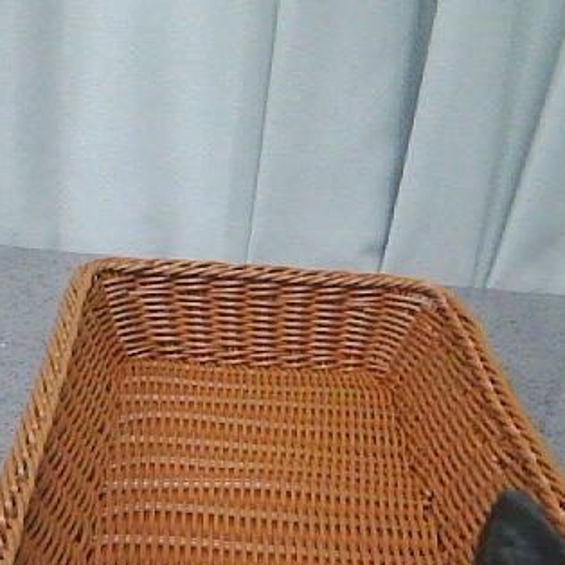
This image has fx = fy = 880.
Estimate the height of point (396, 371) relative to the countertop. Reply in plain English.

Measured up from the countertop, point (396, 371) is at 24 mm.

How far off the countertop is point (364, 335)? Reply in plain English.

Point (364, 335) is 36 mm above the countertop.

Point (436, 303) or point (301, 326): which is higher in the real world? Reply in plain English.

The one that's higher is point (436, 303).

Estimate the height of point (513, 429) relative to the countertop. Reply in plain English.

Measured up from the countertop, point (513, 429) is at 67 mm.

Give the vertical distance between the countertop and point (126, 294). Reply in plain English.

Measured up from the countertop, point (126, 294) is at 49 mm.

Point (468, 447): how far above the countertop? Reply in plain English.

Point (468, 447) is 45 mm above the countertop.

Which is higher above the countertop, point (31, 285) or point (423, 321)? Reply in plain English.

Of point (31, 285) and point (423, 321), point (423, 321) is higher.

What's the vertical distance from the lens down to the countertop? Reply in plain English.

The camera is 280 mm above the countertop.

